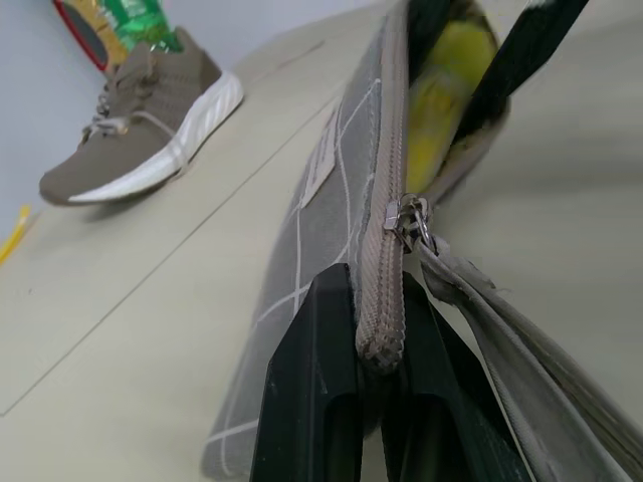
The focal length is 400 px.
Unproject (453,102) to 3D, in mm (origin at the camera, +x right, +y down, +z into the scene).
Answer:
(47, -51, 142)

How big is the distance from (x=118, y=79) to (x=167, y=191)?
0.434ft

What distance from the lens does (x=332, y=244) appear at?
11.1 centimetres

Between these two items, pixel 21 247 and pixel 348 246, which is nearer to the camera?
pixel 348 246

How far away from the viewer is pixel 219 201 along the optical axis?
31.3cm

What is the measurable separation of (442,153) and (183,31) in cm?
42.5

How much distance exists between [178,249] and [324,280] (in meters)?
0.230

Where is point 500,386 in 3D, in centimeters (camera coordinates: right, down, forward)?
(3.0, 2.4, 6.7)

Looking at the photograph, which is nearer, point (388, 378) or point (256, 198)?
point (388, 378)

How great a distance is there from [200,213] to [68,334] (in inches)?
4.81

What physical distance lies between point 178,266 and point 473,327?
22.7 centimetres

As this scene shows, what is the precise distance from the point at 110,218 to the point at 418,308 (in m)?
0.395

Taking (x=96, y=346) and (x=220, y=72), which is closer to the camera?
(x=96, y=346)

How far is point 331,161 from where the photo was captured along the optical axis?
0.151 m

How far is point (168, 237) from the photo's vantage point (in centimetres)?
30.3

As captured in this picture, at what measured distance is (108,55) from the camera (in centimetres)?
49.8

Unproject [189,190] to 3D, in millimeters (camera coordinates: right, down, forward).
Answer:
(-119, -49, 361)

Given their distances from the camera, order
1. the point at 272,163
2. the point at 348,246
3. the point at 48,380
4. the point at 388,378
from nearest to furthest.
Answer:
the point at 388,378
the point at 348,246
the point at 48,380
the point at 272,163

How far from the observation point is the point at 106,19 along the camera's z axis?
0.427 m

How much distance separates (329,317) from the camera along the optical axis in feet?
0.221

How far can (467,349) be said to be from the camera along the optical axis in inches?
2.66

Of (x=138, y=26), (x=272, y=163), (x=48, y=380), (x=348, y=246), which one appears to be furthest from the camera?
(x=138, y=26)

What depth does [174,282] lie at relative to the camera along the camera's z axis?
25.3 centimetres
